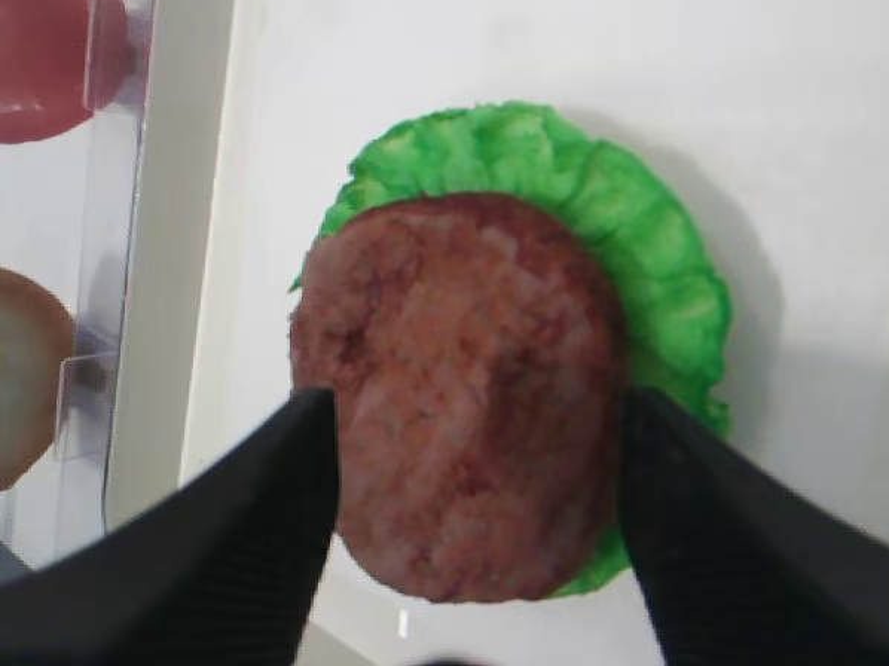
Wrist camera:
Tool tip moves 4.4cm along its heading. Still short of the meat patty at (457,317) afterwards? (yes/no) no
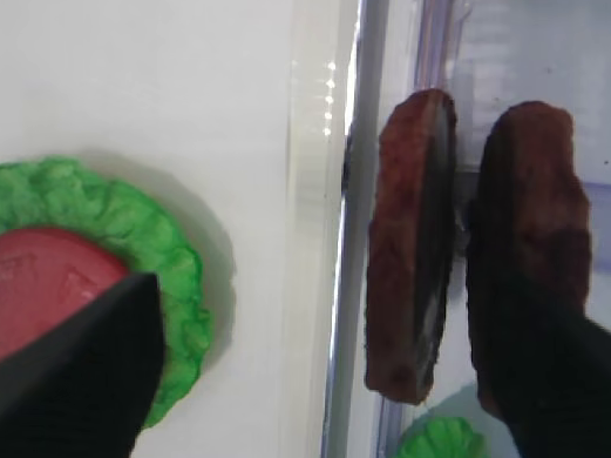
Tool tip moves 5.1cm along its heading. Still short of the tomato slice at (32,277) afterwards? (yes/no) yes
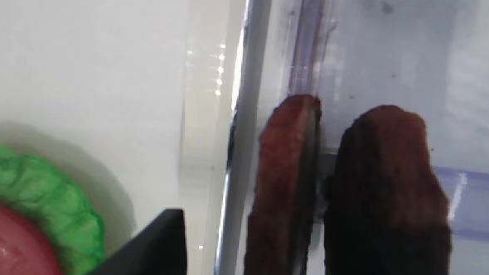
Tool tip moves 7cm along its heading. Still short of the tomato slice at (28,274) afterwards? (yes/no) no
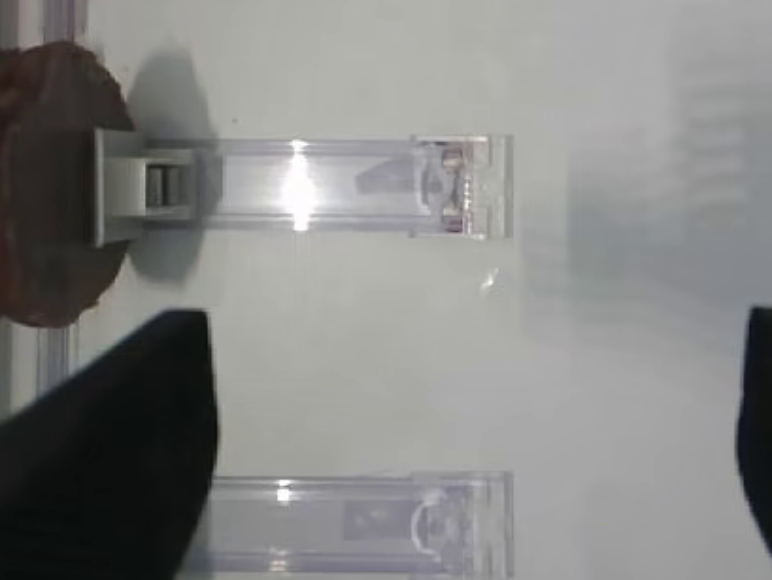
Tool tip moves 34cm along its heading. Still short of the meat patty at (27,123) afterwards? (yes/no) no
